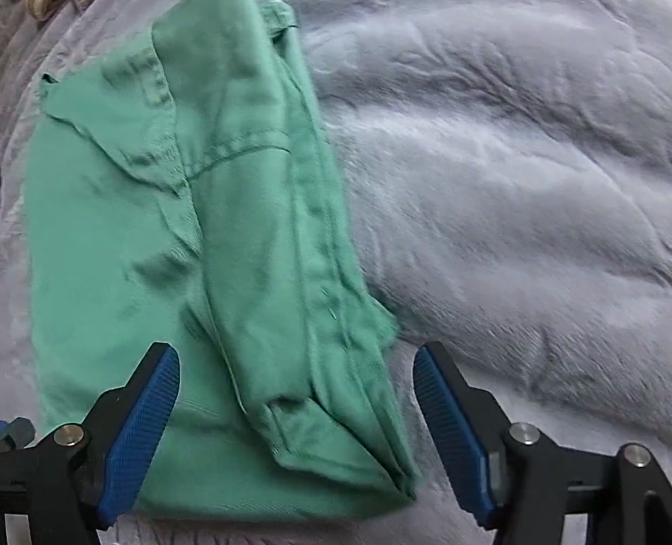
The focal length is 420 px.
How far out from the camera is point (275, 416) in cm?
15.0

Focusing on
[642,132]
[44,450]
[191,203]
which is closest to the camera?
[44,450]

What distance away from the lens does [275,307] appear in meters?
0.156

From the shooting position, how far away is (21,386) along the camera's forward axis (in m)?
0.363

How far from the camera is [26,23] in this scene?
624mm

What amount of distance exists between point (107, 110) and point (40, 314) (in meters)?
0.144

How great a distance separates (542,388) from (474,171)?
85 millimetres

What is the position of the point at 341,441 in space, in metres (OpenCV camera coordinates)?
(0.003, 0.065, 0.154)

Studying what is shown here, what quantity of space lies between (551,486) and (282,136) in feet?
0.511

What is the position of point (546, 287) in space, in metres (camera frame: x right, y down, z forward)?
(0.075, 0.006, 0.137)

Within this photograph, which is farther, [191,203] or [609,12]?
[191,203]

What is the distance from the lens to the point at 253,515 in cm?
16.6

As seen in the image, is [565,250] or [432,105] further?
[432,105]

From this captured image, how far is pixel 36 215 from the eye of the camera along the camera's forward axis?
0.801 feet

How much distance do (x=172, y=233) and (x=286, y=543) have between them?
16.4cm

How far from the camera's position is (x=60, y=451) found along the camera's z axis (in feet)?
0.214

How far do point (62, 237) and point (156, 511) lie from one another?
0.586ft

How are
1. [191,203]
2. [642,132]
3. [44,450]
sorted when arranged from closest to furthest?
[44,450]
[642,132]
[191,203]

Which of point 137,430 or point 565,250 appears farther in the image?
point 565,250

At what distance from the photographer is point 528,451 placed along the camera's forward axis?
0.238ft

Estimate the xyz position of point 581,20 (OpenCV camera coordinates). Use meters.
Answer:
(0.106, -0.101, 0.131)

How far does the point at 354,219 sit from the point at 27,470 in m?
0.151

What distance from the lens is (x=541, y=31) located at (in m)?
0.140
